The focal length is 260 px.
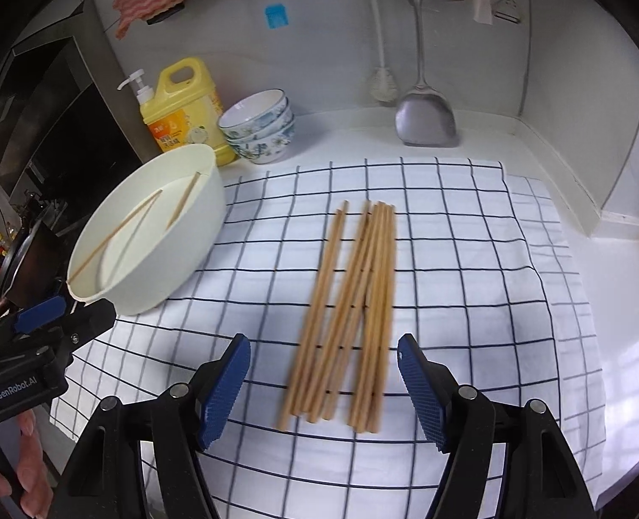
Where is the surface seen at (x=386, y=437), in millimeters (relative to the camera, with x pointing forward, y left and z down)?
(159, -51, 134)

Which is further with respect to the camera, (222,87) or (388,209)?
(222,87)

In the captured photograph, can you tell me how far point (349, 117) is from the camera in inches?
16.37

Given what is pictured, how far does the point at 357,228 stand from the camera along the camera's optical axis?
27.9 cm

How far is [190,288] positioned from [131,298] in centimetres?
7.4

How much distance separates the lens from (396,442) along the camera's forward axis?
15.5 cm

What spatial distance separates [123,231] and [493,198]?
1.855 feet

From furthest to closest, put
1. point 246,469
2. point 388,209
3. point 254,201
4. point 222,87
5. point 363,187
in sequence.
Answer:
point 222,87 > point 254,201 > point 363,187 > point 388,209 > point 246,469

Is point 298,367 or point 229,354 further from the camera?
point 298,367

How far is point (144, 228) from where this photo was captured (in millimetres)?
345

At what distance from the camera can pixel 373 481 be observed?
138 mm

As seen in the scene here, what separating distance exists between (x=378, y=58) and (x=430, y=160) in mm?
206

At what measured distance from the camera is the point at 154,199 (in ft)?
1.26

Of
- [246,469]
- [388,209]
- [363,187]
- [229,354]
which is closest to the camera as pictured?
[229,354]

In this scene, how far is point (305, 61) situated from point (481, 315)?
1.444 feet

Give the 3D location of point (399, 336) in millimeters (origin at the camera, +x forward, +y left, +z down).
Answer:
(206, -68, 64)

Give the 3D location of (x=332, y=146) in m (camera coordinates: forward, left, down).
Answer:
(0.406, -0.020, -0.189)

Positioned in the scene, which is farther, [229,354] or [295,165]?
[295,165]

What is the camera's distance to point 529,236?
9.17 inches

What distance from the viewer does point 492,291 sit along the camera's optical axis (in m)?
0.21

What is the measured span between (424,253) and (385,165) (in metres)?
0.14

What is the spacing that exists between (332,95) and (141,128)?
392mm

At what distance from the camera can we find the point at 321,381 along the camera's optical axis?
0.19 m
